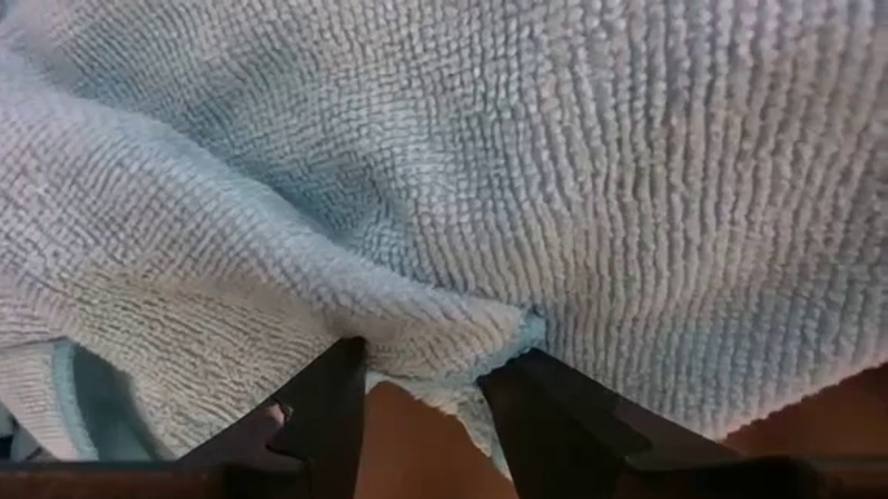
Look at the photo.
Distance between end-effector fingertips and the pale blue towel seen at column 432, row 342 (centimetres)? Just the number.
1.7
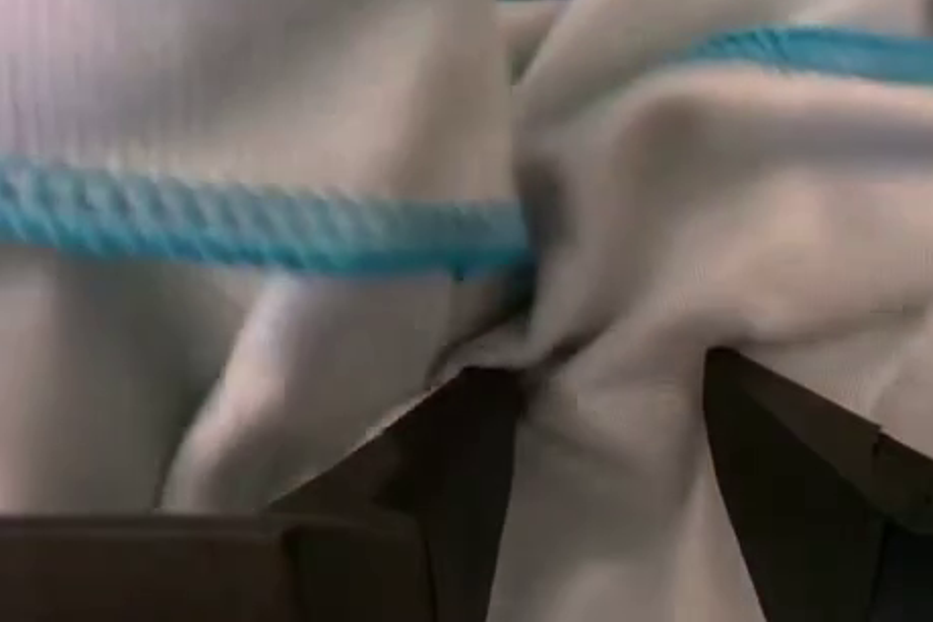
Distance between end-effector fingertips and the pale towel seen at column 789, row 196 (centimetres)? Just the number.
4.0
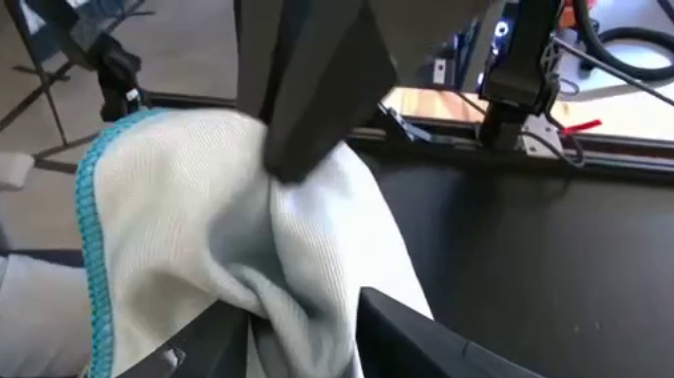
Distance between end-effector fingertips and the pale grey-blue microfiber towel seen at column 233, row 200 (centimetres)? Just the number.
3.5
